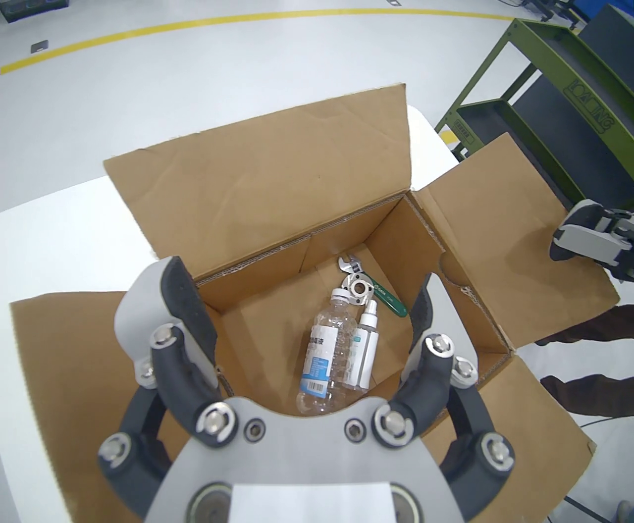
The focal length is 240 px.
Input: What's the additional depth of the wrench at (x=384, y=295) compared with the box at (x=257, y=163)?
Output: Roughly 194 millimeters
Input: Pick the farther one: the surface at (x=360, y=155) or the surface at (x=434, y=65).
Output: The surface at (x=434, y=65)
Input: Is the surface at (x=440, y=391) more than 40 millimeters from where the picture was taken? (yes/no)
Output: Yes
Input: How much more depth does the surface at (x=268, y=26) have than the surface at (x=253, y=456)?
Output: Roughly 1553 millimeters
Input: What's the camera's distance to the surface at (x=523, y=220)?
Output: Roughly 267 millimeters
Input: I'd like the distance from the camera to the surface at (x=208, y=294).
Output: Roughly 277 millimeters
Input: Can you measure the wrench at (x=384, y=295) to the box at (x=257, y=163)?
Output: Roughly 306 millimeters
